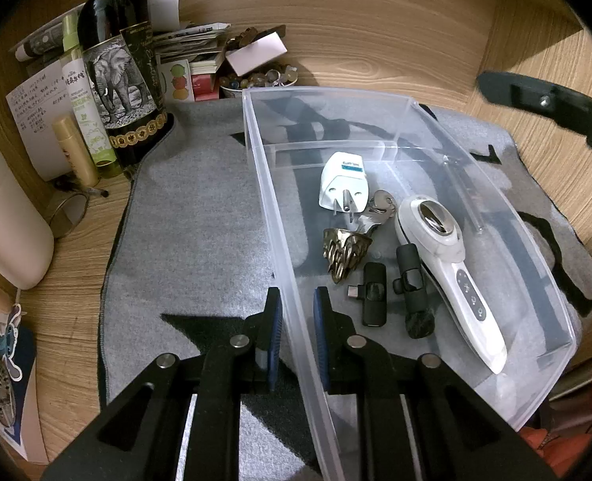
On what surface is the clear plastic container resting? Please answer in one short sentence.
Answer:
The container is resting on a grey cloth with black shapes, laid over a wooden surface.
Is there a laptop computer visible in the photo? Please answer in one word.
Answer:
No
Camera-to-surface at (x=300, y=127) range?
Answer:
199 millimetres
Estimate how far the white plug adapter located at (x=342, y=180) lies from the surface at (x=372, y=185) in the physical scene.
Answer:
67 millimetres
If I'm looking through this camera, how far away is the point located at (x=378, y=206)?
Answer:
188 millimetres
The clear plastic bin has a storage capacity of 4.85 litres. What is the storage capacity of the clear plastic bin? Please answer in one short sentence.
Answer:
The clear plastic bin has a storage capacity of 4.85 litres.
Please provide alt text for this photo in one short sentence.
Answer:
A robotic gripper is positioned at a clear plastic bin holding a white plug adapter, a metal hair clip and several small devices.
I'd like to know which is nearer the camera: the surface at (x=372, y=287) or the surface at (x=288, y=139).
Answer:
The surface at (x=372, y=287)
